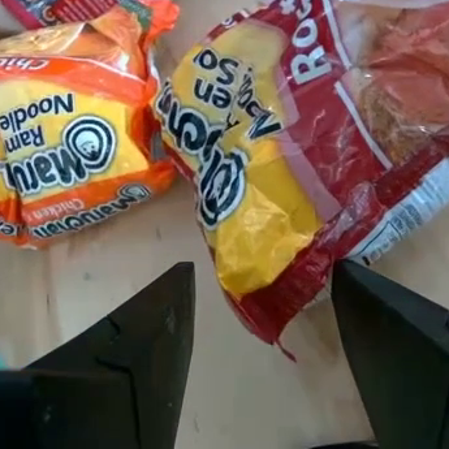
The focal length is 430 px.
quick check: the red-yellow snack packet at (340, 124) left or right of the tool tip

right

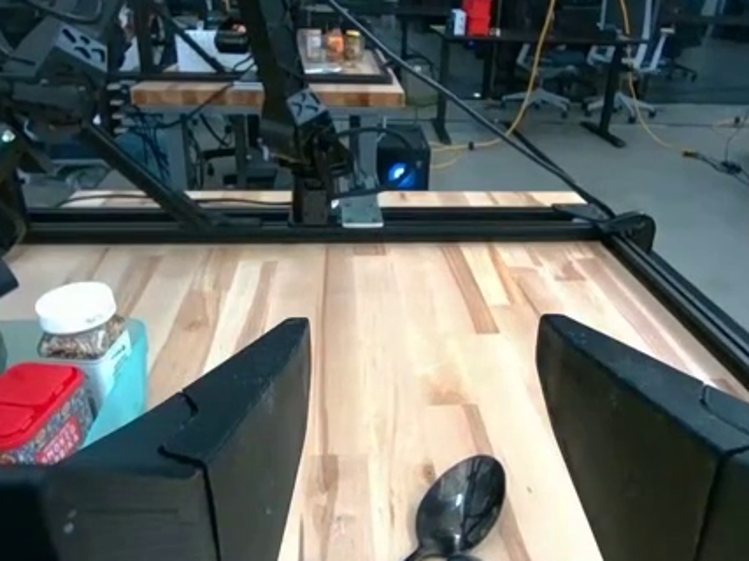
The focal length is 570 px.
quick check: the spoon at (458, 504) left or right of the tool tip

right

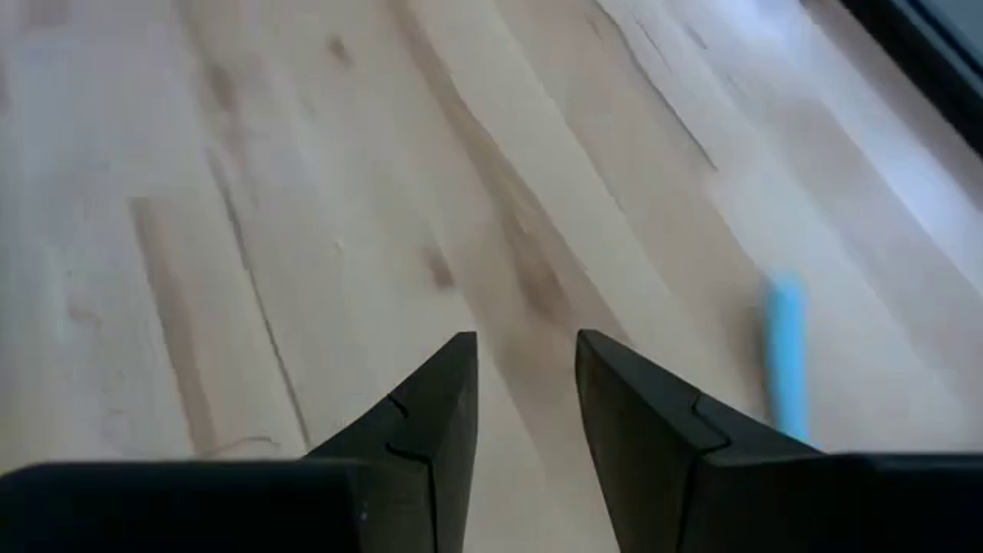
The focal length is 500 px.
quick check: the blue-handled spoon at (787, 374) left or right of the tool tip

right

